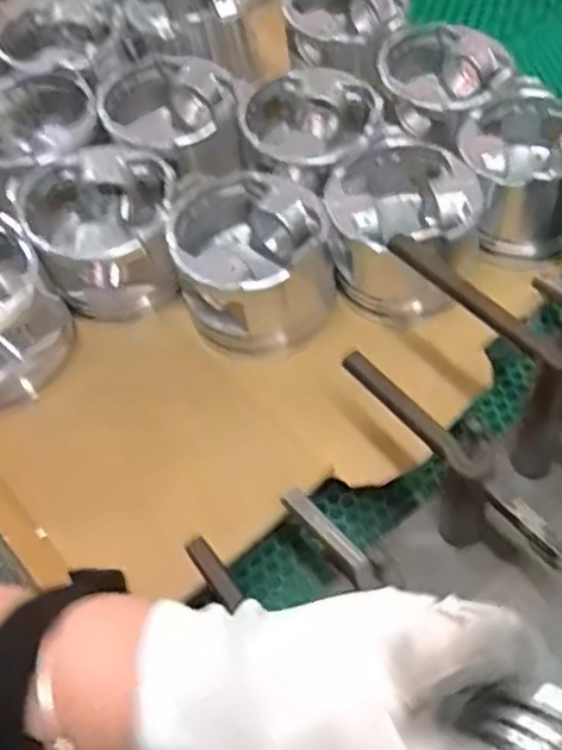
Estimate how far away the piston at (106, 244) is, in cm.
50.9
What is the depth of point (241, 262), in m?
0.466
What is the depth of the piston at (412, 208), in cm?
51.7
